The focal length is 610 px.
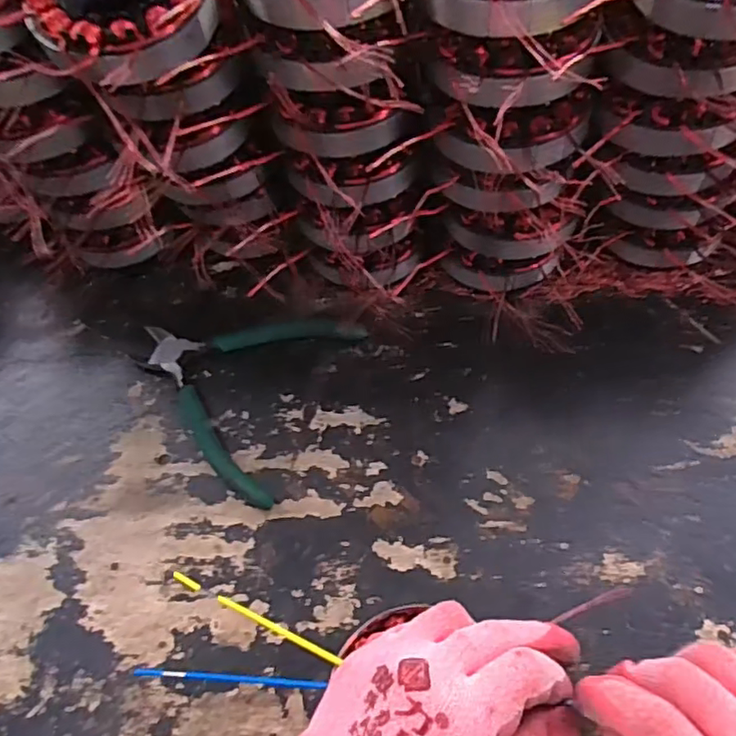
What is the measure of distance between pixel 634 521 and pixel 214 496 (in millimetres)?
242

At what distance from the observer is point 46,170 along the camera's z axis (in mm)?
372

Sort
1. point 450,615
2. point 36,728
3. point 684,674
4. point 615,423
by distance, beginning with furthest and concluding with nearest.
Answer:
point 615,423, point 36,728, point 450,615, point 684,674

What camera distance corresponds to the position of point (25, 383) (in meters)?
0.422

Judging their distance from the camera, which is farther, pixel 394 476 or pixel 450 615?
pixel 394 476

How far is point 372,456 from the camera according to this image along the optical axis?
36.8cm

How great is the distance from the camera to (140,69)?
0.303 meters

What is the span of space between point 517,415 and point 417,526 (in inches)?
3.66

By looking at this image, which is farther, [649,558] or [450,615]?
[649,558]

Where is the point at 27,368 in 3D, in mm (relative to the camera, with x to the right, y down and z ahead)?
(-233, 2, 429)

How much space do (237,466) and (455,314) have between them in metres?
0.174

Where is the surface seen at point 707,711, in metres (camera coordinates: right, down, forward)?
(0.119, 0.121, 0.205)

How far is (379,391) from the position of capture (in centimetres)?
39.0

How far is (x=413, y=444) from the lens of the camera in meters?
0.370

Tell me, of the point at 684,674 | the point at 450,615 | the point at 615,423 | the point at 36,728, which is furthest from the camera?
the point at 615,423

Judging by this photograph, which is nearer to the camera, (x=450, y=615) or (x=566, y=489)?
(x=450, y=615)

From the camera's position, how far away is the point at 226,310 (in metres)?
0.428

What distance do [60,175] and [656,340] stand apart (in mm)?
382

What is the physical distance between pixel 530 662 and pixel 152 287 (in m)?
0.345

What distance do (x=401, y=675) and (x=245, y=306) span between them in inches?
10.76

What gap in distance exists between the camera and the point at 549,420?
1.211 ft

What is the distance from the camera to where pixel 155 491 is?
0.370 metres

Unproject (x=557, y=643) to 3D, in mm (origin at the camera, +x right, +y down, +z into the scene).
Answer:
(85, 123, 264)
